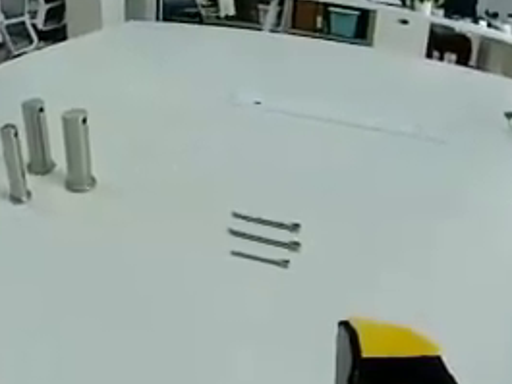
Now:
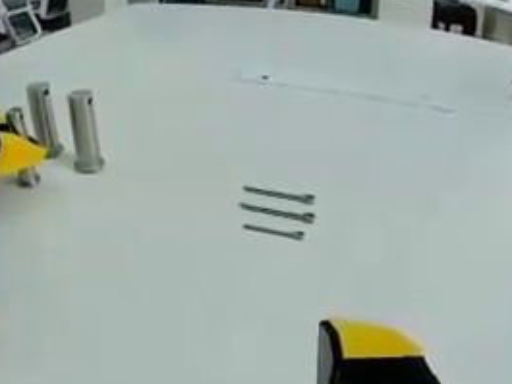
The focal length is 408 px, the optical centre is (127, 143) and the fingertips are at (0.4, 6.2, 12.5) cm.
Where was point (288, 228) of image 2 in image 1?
[275, 256]
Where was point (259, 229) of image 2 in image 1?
[245, 256]
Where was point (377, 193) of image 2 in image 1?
[364, 222]
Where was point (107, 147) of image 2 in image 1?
[99, 167]
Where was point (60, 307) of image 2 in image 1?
[48, 322]
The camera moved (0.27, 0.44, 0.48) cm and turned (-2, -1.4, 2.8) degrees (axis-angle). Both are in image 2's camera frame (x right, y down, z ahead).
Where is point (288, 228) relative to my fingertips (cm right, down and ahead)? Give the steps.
In image 1: (275, 256)
Lens distortion: too large to triangulate
Depth by eye: about 24.7 cm
Right of the camera: about 10.5 cm
Down from the camera: about 5.5 cm
Offset = (right, down, depth) - fingertips = (10.5, 5.5, 24.7) - (0.4, 6.2, 12.5) = (10.1, -0.7, 12.2) cm
Would the fingertips close on that exact spot? no
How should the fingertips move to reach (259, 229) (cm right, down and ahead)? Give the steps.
In image 1: (245, 256)
Lens distortion: small
With the camera's turn undone = (245, 256) rotated by (2, 1.4, -2.8) degrees = (260, 235)
Parallax in y = 235 - 229 = 6 px, too small to triangulate
Depth by eye: about 24.9 cm
Right of the camera: about 8.5 cm
Down from the camera: about 5.5 cm
Offset = (right, down, depth) - fingertips = (8.5, 5.5, 24.9) - (0.4, 6.2, 12.5) = (8.1, -0.7, 12.4) cm
Would the fingertips close on that exact spot? no
